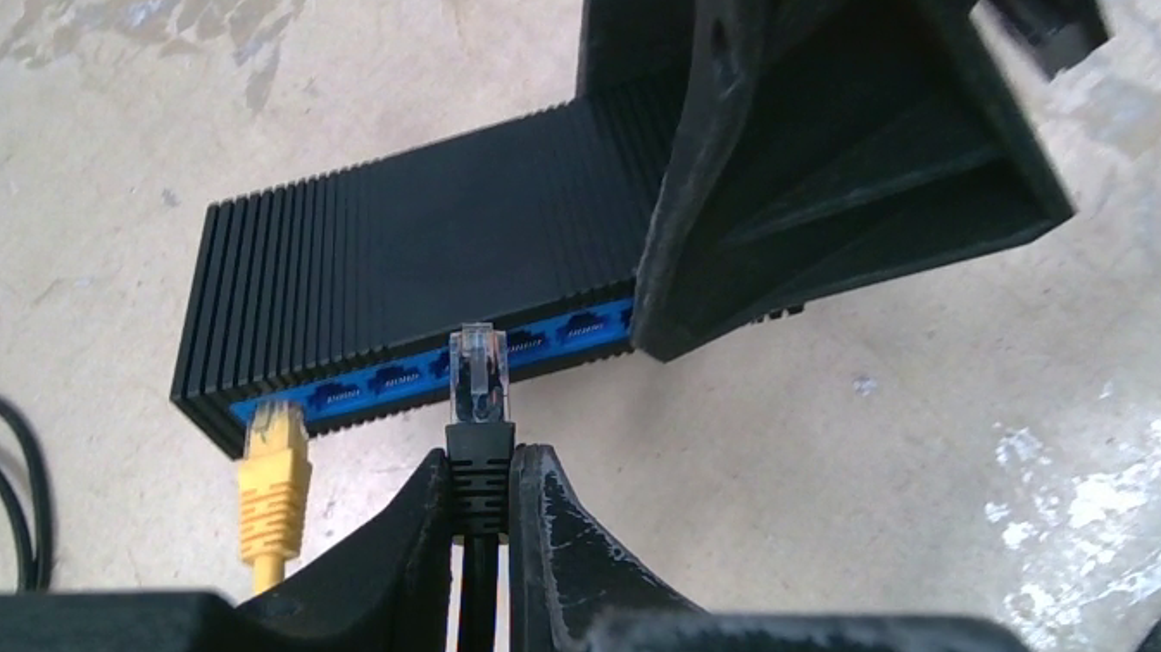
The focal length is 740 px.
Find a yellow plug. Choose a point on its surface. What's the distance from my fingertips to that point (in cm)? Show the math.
Where the fingertips would meet: pixel (495, 458), depth ~ 14.8 cm
Yellow plug: pixel (273, 466), depth ~ 15.4 cm
Forward = object depth - fingertip depth = 15.4 - 14.8 = 0.6 cm
Right of the fingertips ~ -4.7 cm
Down from the fingertips ~ 0.3 cm
Distance = sqrt(forward**2 + right**2 + down**2) = sqrt(0.6**2 + (-4.7)**2 + 0.3**2) = 4.7 cm
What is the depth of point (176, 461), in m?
0.289
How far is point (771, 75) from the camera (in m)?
0.101
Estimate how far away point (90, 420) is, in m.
0.304
